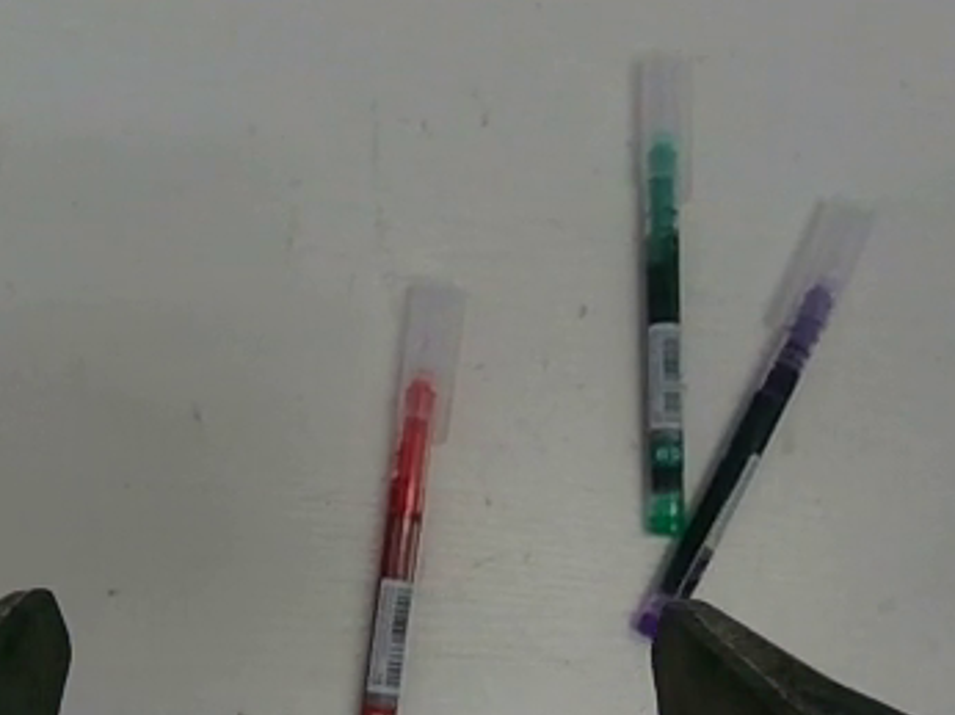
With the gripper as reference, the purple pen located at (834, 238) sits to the right.
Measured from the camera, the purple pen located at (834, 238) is 31.9 cm away.
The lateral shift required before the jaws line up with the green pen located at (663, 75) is 8.4 cm to the right.
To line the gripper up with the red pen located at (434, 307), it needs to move 1.6 cm to the right.
